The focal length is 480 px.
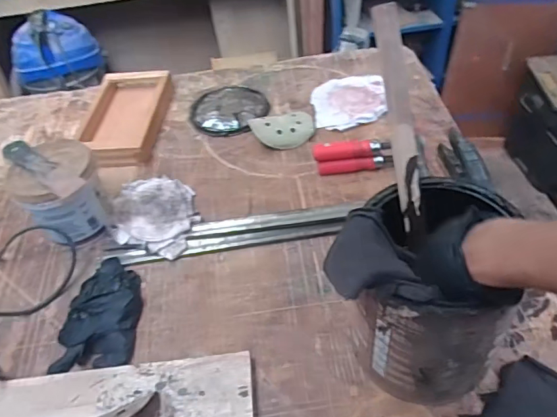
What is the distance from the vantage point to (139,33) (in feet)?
7.53

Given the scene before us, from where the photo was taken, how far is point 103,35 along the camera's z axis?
218.3 cm

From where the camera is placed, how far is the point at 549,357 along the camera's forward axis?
0.56 m

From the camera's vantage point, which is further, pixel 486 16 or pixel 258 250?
pixel 486 16

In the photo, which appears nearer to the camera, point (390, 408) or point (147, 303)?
point (390, 408)

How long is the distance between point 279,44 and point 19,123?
1416 mm

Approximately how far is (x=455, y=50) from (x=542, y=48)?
33.0 centimetres

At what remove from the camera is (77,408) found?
1.818 feet

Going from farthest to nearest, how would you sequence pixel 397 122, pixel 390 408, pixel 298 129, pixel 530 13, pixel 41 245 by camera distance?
pixel 530 13
pixel 298 129
pixel 41 245
pixel 390 408
pixel 397 122

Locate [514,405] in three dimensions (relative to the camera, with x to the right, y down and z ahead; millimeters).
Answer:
(256, 214, 524)

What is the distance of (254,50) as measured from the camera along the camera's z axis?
7.098ft

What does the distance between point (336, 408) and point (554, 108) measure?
5.200ft

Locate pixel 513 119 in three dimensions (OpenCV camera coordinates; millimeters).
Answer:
(995, -377, 2040)

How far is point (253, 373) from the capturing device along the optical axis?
584mm

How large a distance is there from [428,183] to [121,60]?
210.1 cm

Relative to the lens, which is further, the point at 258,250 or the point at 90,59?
the point at 90,59

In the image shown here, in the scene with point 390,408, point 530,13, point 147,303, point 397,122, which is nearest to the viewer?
point 397,122

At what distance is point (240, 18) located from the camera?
82.01 inches

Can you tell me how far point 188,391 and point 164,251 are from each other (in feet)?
0.73

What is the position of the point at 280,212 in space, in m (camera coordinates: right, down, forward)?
(0.003, 0.007, 0.735)

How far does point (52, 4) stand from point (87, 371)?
1.73m

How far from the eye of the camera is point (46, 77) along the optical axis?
1.77 m

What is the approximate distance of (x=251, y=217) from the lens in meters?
0.73
